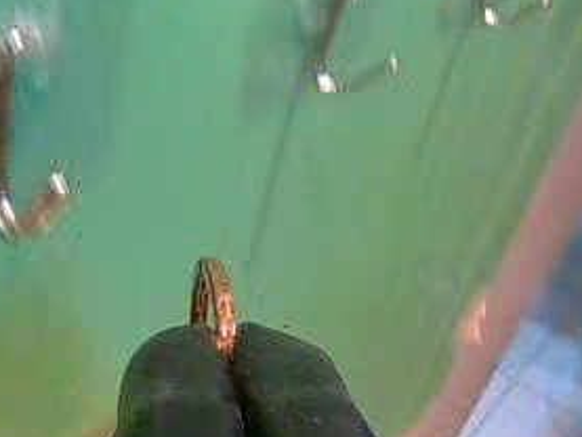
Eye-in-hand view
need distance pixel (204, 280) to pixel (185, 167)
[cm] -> approx. 3.8cm
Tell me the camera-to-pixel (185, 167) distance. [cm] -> approx. 16.2cm
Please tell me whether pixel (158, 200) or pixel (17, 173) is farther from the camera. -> pixel (158, 200)
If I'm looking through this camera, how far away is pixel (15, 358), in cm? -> approx. 14.0cm
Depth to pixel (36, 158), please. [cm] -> approx. 12.3cm
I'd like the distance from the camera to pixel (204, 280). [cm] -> approx. 13.0cm
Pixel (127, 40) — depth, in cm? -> approx. 13.0cm
